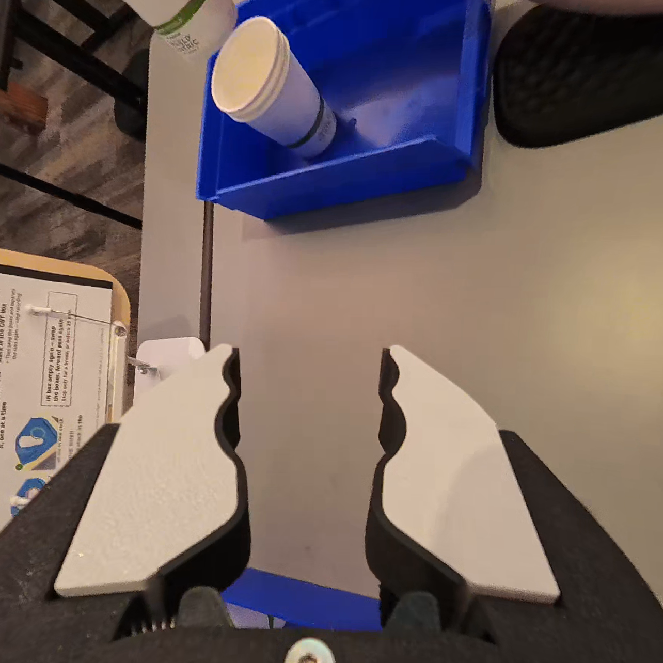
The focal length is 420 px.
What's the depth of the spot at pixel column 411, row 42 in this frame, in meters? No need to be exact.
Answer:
0.49 meters.
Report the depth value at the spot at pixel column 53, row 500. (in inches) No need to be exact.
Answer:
3 inches.
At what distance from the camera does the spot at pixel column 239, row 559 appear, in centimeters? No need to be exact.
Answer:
7 centimeters.
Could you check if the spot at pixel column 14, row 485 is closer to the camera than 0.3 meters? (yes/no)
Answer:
No.
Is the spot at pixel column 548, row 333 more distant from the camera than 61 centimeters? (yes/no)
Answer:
No.
